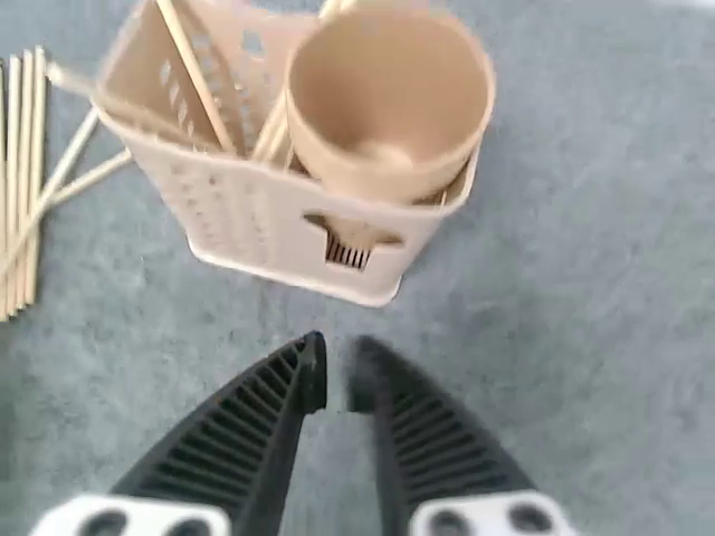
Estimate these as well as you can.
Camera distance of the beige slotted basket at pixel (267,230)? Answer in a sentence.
From the lens, the beige slotted basket at pixel (267,230) is about 25.7 cm away.
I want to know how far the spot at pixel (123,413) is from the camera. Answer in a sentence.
The spot at pixel (123,413) appears at a camera distance of 31.0 cm.
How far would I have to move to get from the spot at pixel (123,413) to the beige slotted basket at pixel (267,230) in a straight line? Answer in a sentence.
The estimated distance from the beige slotted basket at pixel (267,230) to the spot at pixel (123,413) is 15.4 cm.
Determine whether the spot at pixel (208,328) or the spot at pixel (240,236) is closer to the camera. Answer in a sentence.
Looking at the spot at pixel (208,328) and the spot at pixel (240,236), the camera sits closer to the spot at pixel (240,236).
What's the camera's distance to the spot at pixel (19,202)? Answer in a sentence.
By my estimate, the spot at pixel (19,202) is 35.1 cm from the camera.
